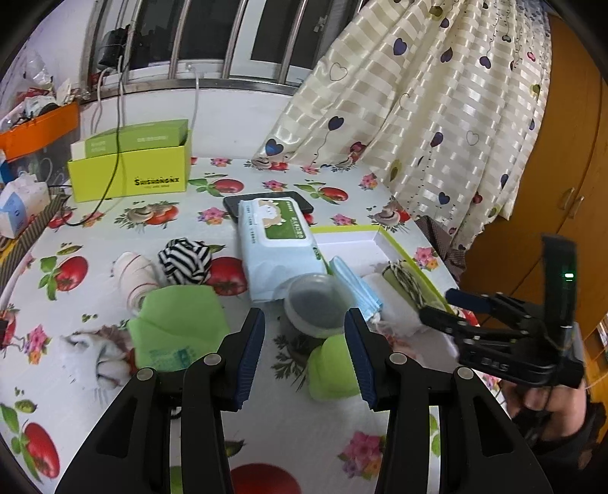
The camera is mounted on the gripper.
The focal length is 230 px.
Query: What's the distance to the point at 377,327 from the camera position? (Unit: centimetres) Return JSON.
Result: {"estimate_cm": 24.9}
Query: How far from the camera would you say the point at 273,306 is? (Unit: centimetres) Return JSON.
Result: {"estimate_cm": 26.9}
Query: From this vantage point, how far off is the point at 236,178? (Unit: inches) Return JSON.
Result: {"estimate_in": 19.5}
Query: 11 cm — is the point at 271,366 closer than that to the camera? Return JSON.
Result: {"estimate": false}
